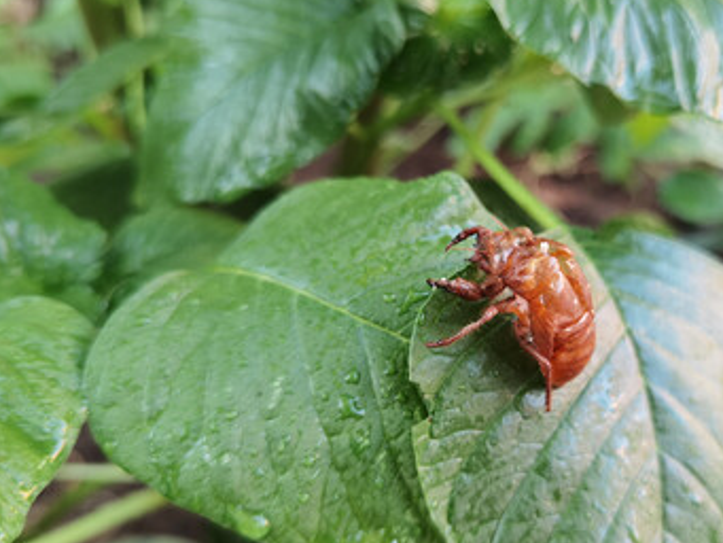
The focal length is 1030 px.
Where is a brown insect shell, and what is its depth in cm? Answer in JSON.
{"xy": [545, 295], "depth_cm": 16.2}
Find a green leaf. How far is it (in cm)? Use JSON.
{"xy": [291, 374], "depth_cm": 16.4}
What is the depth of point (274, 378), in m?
0.163
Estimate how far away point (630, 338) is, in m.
0.183
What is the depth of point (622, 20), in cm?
18.9
